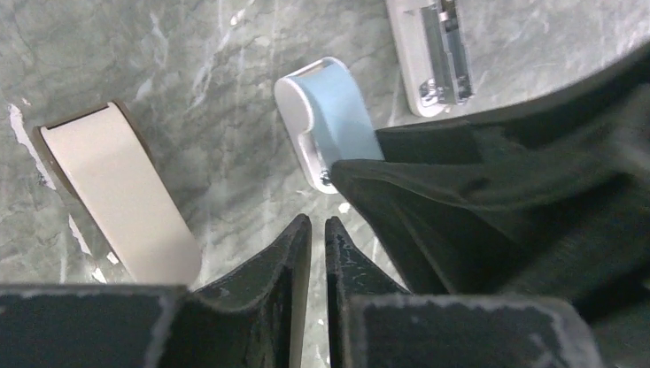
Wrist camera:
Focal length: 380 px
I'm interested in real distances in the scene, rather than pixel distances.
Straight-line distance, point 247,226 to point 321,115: 66 millimeters.
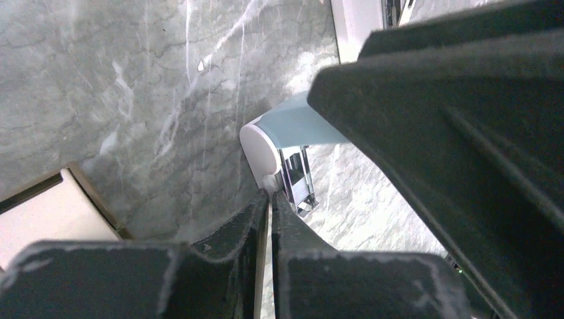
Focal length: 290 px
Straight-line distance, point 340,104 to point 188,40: 71 millimeters.
